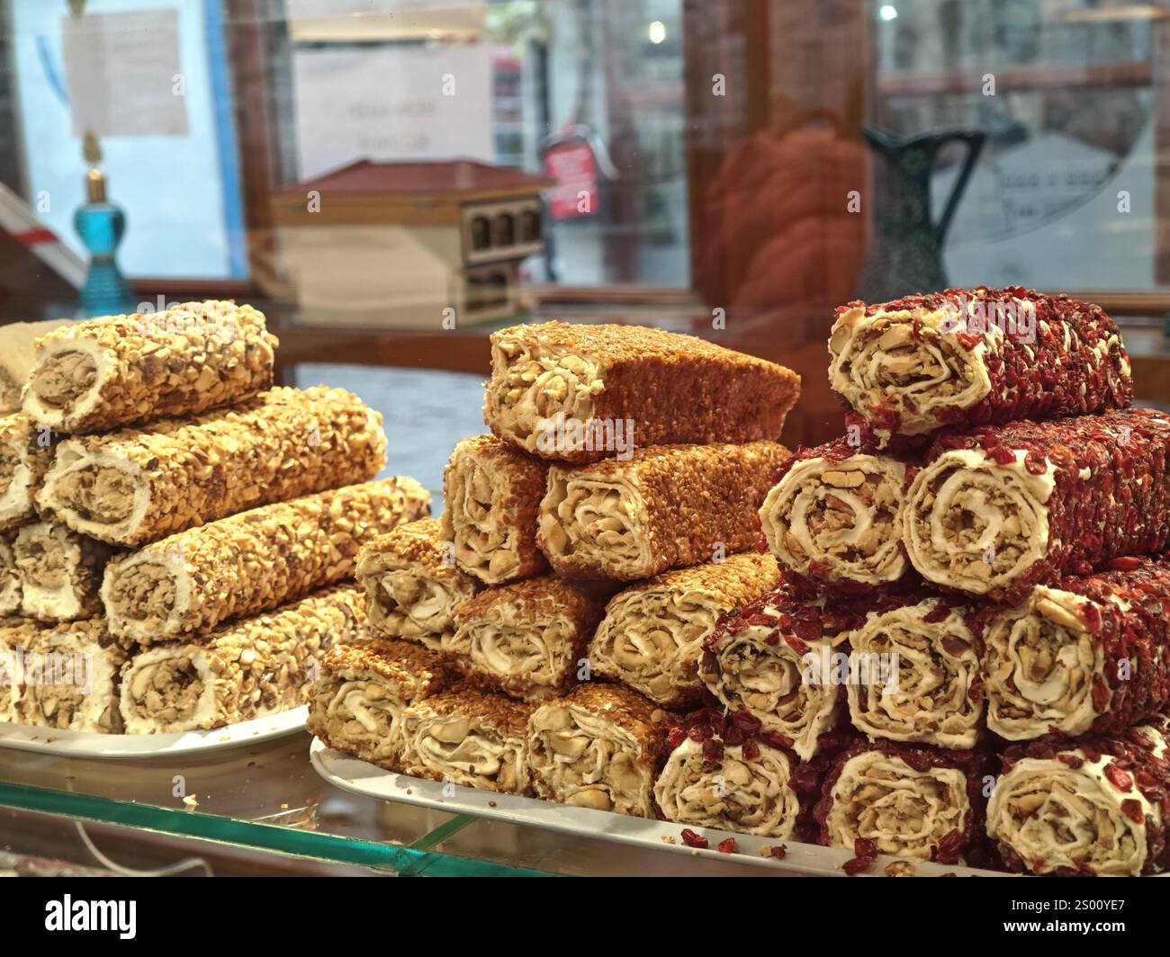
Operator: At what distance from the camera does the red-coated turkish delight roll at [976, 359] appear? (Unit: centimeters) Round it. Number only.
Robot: 70
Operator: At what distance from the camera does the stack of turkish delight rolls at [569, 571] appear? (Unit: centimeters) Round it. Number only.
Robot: 81
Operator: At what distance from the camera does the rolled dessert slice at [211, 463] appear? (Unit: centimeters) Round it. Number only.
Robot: 90
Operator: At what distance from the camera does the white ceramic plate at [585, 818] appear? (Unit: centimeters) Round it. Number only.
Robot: 77
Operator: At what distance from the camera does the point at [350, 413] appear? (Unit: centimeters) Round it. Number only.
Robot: 99
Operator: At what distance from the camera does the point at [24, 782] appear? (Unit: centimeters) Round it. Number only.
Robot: 85
